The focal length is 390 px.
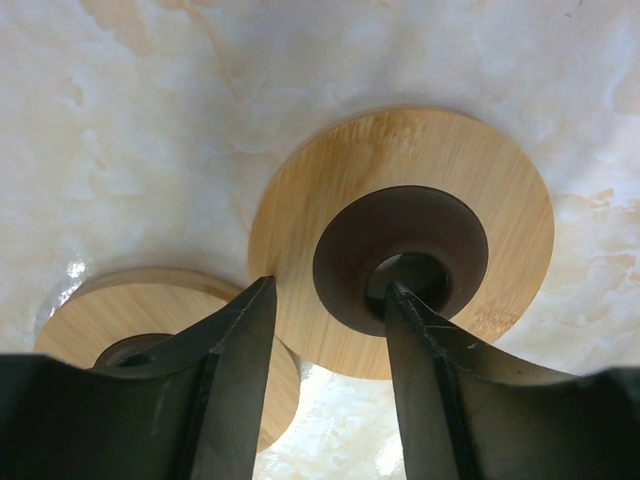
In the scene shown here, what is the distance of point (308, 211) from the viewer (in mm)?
141

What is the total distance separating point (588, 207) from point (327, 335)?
12.0cm

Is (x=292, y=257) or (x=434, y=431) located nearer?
(x=434, y=431)

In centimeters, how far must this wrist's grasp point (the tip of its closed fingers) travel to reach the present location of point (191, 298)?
5.5

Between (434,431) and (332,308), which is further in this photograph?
(332,308)

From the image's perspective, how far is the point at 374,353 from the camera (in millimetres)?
173

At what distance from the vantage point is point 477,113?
0.139m

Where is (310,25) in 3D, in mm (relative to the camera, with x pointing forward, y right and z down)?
(124, -5, -69)

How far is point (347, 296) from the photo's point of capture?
15.0 centimetres

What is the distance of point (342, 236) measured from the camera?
14.1 cm

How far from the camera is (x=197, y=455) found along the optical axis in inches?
2.75

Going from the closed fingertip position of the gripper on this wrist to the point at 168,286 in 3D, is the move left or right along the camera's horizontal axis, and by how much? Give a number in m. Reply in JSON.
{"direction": "left", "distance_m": 0.063}

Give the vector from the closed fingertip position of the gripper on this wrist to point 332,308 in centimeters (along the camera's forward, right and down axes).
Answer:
(0.9, 0.2, 0.8)

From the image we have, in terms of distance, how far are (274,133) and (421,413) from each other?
3.99 inches

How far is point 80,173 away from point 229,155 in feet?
0.185

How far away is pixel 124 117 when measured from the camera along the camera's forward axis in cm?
13.5

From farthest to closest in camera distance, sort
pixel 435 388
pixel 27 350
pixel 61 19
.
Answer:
pixel 27 350 → pixel 61 19 → pixel 435 388

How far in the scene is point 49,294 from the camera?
6.61 inches

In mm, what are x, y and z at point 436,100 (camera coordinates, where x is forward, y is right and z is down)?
(137, 39, -49)

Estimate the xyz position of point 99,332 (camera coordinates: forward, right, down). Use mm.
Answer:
(162, -94, 38)

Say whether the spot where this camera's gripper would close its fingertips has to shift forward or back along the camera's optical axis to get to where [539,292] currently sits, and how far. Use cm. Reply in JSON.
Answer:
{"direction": "forward", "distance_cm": 2.7}

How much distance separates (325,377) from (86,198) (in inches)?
5.27

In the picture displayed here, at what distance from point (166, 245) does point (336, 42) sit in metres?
0.101

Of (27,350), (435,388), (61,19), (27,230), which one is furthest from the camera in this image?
(27,350)

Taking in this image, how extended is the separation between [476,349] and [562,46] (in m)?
0.111

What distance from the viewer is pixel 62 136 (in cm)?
13.8
